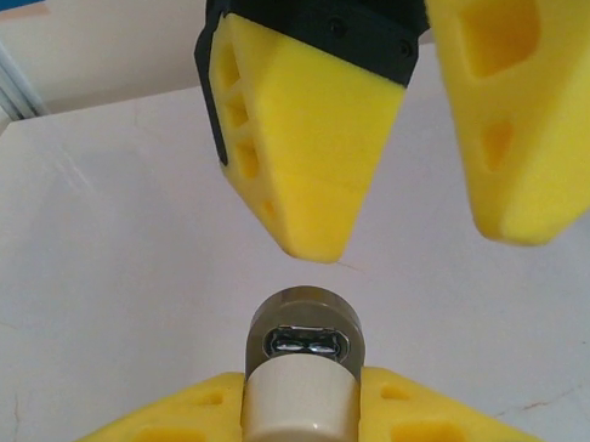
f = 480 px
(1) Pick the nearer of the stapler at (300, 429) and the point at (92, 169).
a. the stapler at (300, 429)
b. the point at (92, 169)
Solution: a
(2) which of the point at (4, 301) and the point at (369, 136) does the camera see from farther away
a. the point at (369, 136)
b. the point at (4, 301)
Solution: b
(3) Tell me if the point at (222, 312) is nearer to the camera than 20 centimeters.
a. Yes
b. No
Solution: b
